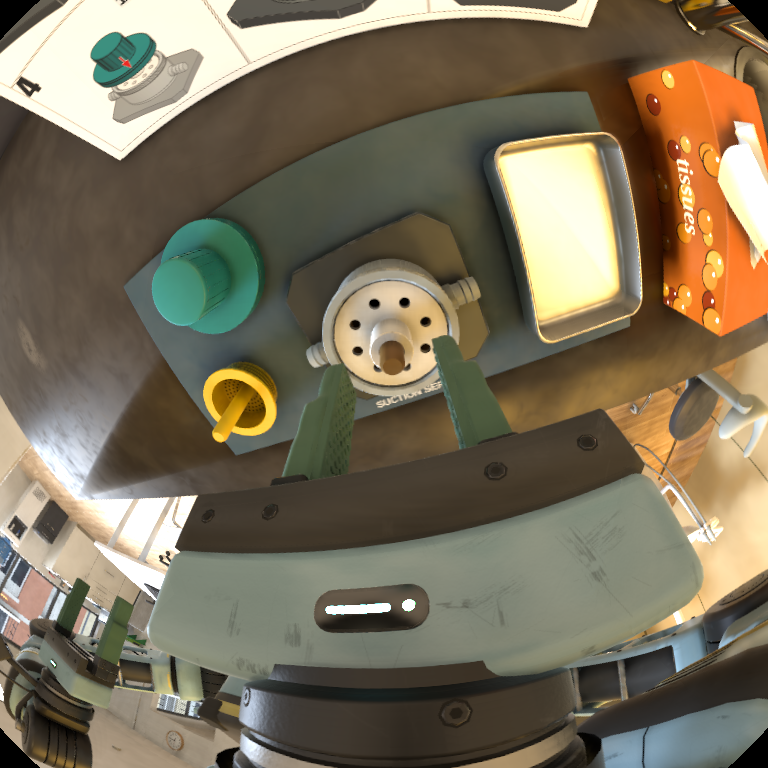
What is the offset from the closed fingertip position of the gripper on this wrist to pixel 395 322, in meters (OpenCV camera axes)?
(0.003, -0.027, 0.024)

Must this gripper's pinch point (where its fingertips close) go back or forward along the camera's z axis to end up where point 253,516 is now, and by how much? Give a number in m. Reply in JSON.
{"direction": "back", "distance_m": 0.088}

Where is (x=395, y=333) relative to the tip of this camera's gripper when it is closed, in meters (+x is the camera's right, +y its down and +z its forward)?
(0.002, -0.019, 0.011)

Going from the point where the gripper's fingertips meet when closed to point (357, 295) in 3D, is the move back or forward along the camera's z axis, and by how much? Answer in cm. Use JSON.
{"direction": "forward", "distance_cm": 2.2}

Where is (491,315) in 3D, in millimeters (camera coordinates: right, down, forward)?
(86, -55, 234)

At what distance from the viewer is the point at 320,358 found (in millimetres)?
215

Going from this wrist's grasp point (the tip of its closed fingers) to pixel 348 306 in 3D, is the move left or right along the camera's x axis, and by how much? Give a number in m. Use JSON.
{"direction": "left", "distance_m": 0.025}

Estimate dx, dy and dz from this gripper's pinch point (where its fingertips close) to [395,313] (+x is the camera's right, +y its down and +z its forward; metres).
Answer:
(0.003, -0.034, 0.028)

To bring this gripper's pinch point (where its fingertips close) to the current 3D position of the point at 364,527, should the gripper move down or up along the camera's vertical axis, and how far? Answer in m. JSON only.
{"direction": "down", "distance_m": 0.036}

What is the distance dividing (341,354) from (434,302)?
0.066 m

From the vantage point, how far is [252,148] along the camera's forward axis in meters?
0.170

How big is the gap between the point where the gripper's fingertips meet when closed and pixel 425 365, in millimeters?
52

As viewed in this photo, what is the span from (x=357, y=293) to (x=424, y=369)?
6.5 cm

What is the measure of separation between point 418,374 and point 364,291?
0.065 meters

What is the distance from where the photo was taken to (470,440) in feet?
0.274

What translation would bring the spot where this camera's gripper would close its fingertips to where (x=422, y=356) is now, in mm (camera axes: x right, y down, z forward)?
(20, -9, 43)

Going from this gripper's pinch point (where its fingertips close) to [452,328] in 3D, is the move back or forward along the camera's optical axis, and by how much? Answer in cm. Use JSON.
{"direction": "forward", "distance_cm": 2.9}

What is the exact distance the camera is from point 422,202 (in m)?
0.190

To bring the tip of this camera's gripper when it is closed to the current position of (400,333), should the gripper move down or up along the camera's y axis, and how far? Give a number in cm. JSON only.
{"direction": "up", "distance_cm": 1.9}

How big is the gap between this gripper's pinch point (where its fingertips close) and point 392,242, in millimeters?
96
